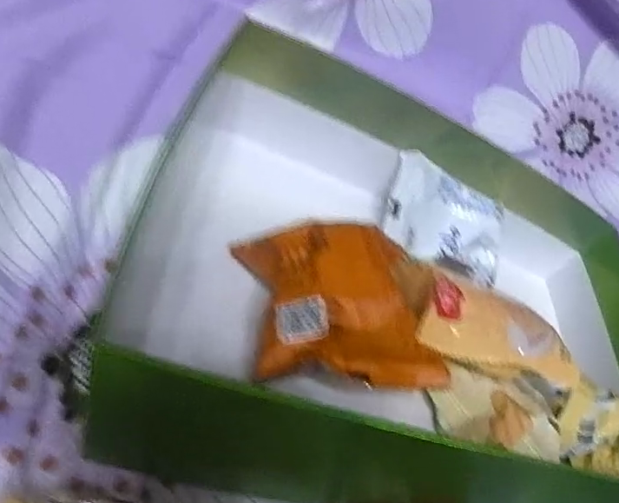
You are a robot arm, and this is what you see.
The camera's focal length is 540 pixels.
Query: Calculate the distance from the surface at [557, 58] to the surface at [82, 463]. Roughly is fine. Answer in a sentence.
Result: The surface at [557, 58] and the surface at [82, 463] are 53 cm apart.
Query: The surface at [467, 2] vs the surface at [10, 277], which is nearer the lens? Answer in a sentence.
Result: For the surface at [467, 2] versus the surface at [10, 277], closer to the camera is the surface at [10, 277].
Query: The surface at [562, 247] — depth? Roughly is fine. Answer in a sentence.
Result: The estimated depth of the surface at [562, 247] from the camera is 34 cm.
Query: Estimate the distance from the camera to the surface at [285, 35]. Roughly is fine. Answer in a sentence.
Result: The distance between the lens and the surface at [285, 35] is 26 cm.
